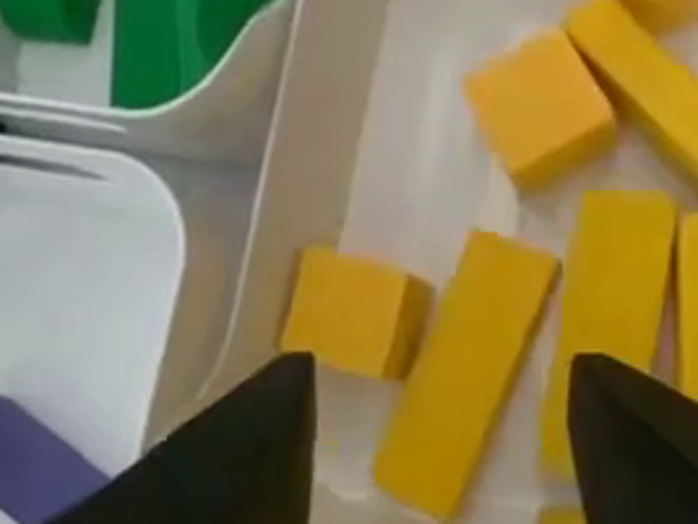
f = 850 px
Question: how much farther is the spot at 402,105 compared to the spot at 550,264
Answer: 3.4cm

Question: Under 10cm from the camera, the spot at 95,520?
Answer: yes

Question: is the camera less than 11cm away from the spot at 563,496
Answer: no

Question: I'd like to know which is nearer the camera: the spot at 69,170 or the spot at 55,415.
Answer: the spot at 69,170

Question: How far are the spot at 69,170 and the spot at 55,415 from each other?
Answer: 9.0cm

